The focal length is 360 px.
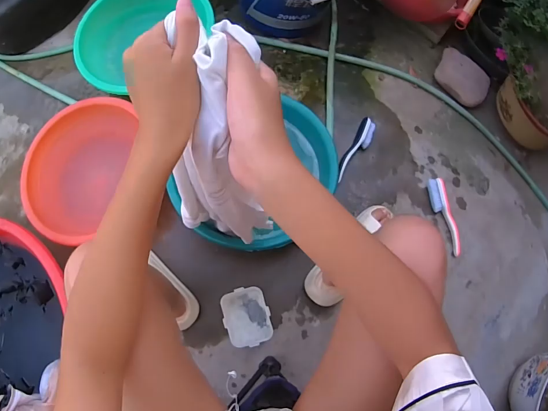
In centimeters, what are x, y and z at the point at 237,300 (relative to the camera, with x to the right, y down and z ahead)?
(-7.8, 20.8, 75.8)

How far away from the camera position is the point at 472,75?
0.89m

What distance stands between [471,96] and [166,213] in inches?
35.73

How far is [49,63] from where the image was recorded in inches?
36.81

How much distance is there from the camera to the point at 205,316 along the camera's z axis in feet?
2.46

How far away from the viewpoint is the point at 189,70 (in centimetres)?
24.4

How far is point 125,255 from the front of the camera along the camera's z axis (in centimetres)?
25.6

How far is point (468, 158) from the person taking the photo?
0.90 metres

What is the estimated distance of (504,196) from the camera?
86.4 centimetres

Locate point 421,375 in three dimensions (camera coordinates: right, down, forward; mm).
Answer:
(128, 137, 255)

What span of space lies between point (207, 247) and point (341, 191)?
0.34m

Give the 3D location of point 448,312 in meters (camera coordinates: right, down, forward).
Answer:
(0.432, 0.248, 0.764)

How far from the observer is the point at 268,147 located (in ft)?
0.79

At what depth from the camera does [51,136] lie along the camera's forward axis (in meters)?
0.73
